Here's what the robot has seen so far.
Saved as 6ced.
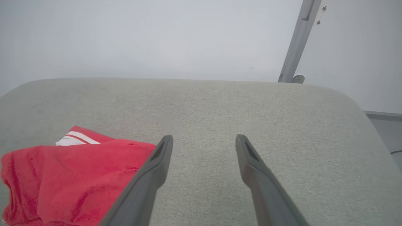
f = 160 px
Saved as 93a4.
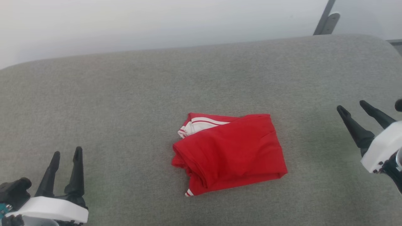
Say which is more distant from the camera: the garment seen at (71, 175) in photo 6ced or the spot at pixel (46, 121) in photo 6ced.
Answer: The spot at pixel (46, 121) in photo 6ced
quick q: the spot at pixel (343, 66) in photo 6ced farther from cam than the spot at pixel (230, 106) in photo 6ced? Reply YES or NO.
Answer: YES
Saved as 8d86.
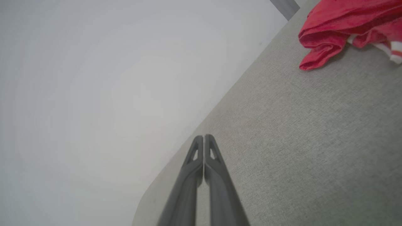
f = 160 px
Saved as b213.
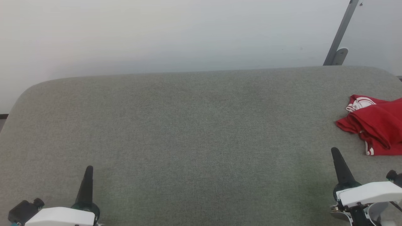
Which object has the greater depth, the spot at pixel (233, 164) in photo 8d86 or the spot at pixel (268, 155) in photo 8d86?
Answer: The spot at pixel (233, 164) in photo 8d86
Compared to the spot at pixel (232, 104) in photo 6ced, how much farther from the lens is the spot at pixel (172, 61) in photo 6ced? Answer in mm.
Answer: 239 millimetres
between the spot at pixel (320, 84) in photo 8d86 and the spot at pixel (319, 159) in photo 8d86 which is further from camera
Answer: The spot at pixel (320, 84) in photo 8d86
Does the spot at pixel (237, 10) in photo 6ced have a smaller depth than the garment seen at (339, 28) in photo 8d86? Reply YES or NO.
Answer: NO
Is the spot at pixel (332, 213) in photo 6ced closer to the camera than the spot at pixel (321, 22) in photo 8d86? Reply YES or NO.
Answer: NO
